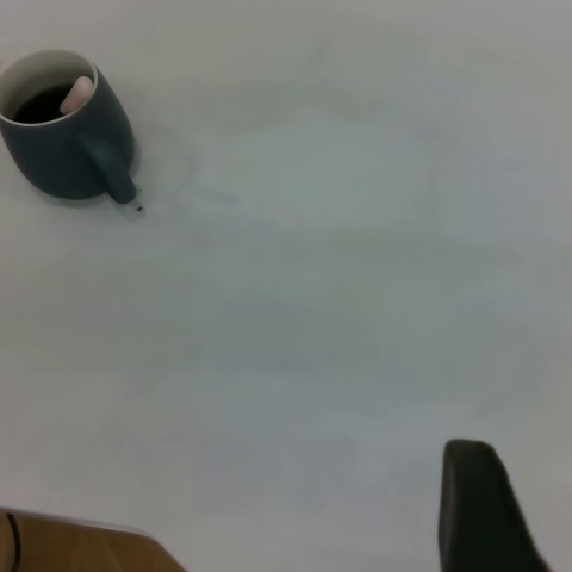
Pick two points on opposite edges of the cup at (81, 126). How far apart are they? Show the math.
True size: about 9.2 cm
Edges: (15, 160), (120, 107)
Apparent size = sqrt((120 - 15)^2 + (160 - 107)^2) = 118 px
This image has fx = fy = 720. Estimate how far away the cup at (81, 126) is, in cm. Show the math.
Depth = focal length * true size / apparent size = 720 * 9.2 / 118 = 56.1 cm
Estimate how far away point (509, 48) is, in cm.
66.9
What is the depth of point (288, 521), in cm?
47.0
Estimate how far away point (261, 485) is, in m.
0.481
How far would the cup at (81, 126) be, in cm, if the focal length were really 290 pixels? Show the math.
Depth = focal length * true size / apparent size = 290 * 9.2 / 118 = 22.6 cm
